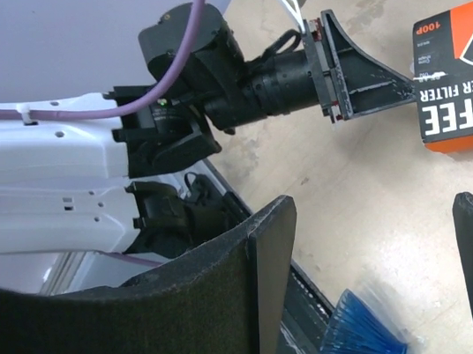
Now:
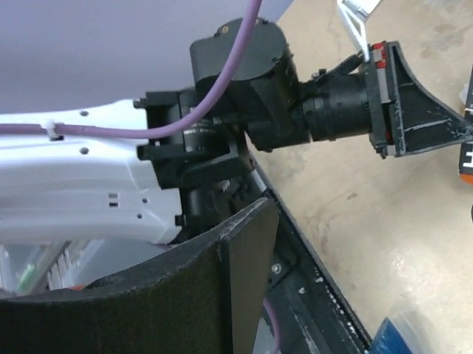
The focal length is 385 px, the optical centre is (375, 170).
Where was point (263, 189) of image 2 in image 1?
[223, 193]
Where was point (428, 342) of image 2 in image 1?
[393, 307]
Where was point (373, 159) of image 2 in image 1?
[321, 138]
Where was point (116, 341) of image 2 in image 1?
on the gripper
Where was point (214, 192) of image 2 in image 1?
[171, 197]
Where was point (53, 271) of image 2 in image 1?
hidden
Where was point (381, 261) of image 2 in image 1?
[340, 238]
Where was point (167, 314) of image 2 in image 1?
on the gripper
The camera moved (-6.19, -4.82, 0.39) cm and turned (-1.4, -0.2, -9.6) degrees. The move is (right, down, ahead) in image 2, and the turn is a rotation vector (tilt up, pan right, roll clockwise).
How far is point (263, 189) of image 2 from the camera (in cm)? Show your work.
Match in image 1: (223, 193)
Lens distortion: small
Corrected for the turn = (223, 193) rotated by (1.4, 0.2, 9.6) degrees = (224, 158)
Disparity in x = 224 - 263 = -39 px
Pixels from centre = 224 - 375 = -151 px
Depth = (focal length * move right - pixels from centre * move ahead) / disparity = (385 * (-6.19) - (-151) * 0.39) / (-39) = (-2383.15 - (-58.89)) / (-39) = -2324.26 / (-39) = 59.6 cm
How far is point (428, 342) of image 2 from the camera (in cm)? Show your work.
Match in image 1: (393, 307)
Lens distortion: small
Corrected for the turn = (393, 307) rotated by (1.4, 0.2, 9.6) degrees = (372, 298)
Disparity in x = 372 - 428 = -56 px
Pixels from centre = 372 - 375 = -3 px
Depth = (focal length * move right - pixels from centre * move ahead) / disparity = (385 * (-6.19) - (-3) * 0.39) / (-56) = (-2383.15 - (-1.17)) / (-56) = -2381.98 / (-56) = 42.5 cm
